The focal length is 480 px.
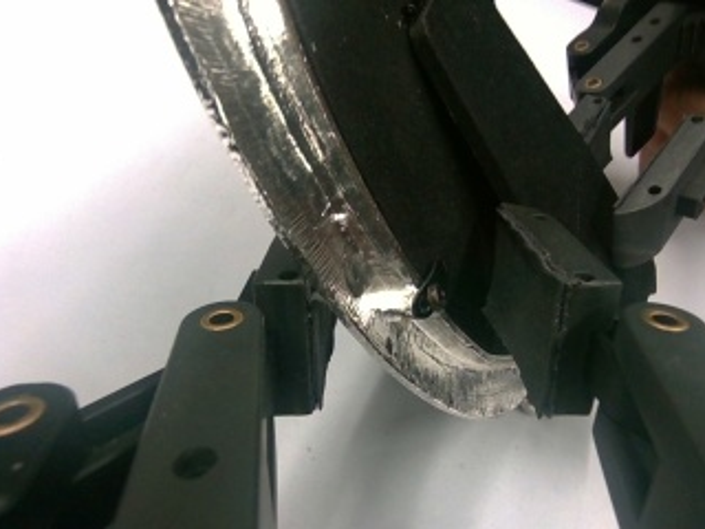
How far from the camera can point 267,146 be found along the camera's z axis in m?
0.068

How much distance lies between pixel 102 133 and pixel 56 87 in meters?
0.038

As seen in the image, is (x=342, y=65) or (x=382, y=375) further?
(x=382, y=375)

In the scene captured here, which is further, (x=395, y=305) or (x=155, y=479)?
(x=395, y=305)

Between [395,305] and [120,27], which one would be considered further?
[120,27]

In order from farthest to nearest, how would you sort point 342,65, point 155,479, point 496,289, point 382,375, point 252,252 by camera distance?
point 252,252, point 382,375, point 496,289, point 342,65, point 155,479

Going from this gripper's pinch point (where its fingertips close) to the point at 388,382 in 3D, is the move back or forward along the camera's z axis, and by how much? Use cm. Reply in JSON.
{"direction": "forward", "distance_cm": 4.3}

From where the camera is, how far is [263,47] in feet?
0.213

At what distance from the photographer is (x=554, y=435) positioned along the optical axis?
0.147 meters

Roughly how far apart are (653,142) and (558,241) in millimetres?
137

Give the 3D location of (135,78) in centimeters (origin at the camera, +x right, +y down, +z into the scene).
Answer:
(-10.2, -8.7, 23.0)

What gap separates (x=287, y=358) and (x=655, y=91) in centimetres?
16.5

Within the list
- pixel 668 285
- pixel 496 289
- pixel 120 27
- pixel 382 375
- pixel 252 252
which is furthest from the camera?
pixel 120 27

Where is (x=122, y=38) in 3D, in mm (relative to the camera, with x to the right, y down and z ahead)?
(-117, -115, 251)

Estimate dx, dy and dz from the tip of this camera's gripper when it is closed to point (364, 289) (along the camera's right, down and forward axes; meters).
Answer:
(-0.009, 0.009, -0.020)

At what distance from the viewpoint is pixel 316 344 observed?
8.8 cm

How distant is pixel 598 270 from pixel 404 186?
0.122ft

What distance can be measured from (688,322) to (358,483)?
0.093 meters

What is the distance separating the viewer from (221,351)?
7.0 centimetres

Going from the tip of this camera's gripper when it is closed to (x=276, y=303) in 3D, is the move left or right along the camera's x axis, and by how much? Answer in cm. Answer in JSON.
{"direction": "left", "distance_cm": 2.5}

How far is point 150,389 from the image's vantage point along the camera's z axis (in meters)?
0.073

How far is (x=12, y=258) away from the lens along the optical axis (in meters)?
0.157

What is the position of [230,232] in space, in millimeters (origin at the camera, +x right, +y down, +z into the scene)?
(-45, -12, 179)

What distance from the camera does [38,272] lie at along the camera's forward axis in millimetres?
156

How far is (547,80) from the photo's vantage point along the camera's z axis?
0.311 meters

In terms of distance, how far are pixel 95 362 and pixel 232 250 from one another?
0.184ft

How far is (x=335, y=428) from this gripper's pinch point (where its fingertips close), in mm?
63
